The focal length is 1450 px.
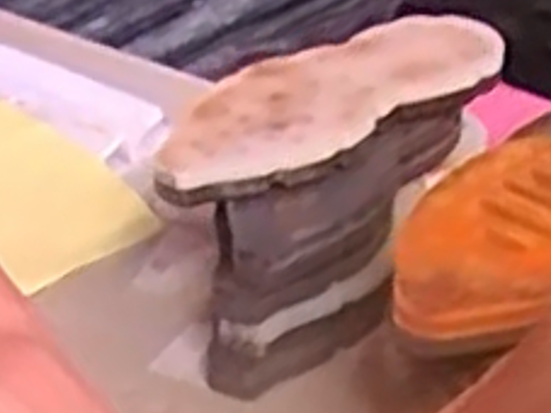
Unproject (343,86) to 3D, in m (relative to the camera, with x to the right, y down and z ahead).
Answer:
(0.040, -0.070, 0.864)

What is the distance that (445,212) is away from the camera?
0.67 m

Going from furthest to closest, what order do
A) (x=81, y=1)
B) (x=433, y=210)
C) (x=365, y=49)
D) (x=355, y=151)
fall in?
(x=81, y=1), (x=365, y=49), (x=355, y=151), (x=433, y=210)

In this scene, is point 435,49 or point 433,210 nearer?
point 433,210

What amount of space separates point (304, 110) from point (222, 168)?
78 millimetres

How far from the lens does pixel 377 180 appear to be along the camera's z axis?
80.5 cm

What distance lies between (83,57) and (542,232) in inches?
19.89

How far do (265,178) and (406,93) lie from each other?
4.50 inches

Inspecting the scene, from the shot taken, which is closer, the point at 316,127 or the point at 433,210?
the point at 433,210

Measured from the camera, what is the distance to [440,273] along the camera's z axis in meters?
0.63

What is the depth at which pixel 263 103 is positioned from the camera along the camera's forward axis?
2.715ft

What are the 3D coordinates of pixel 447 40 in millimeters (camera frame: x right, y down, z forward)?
(102, -99, 879)

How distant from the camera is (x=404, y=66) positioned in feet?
2.83

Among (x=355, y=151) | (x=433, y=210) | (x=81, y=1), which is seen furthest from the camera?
(x=81, y=1)

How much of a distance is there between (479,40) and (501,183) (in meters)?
0.20

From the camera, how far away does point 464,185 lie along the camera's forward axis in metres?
0.70

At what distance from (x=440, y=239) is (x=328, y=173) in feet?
0.46

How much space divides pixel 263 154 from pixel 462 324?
0.20 meters

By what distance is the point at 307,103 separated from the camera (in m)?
0.82

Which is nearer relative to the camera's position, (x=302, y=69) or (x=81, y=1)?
(x=302, y=69)

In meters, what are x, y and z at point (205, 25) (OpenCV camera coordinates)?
(-0.089, -0.226, 1.834)

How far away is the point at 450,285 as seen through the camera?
0.63m

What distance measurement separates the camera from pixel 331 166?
78.7 centimetres
